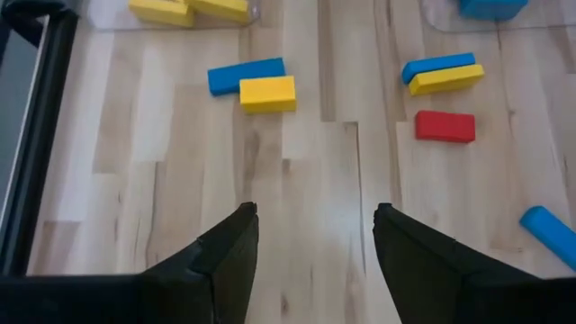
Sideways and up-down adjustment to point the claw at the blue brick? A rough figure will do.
Left 6 cm, up 4 cm.
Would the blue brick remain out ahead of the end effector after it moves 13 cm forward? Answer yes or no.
Yes.
